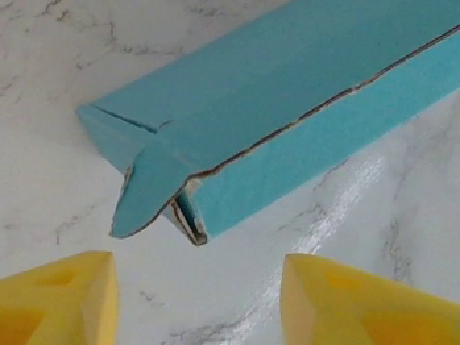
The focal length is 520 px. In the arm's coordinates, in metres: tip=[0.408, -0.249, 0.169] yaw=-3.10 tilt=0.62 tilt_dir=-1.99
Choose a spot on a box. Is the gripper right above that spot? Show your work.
Box: pixel (369, 44)
Spot straight below the gripper: (103, 193)
Offset right in the image ≈ 0.054 m
Offset up in the image ≈ 0.051 m
Image right, in the arm's axes = (cos(yaw), sin(yaw)) = (cos(-3.10), sin(-3.10)) = (-0.999, -0.042)
Image up, in the arm's axes = (-sin(yaw), cos(yaw)) = (0.042, -0.999)
Move = offset right × image right + offset up × image up = 0.054 × (-0.999, -0.042) + 0.051 × (0.042, -0.999) = (-0.052, -0.053) m
Goal = tip + move = (0.408, -0.249) + (-0.052, -0.053) = (0.356, -0.302) m
Distance to move = √((-0.052)² + (-0.053)²) = 0.074 m
Lined up (within 0.02 m)? 0.074 ≥ 0.02, so no
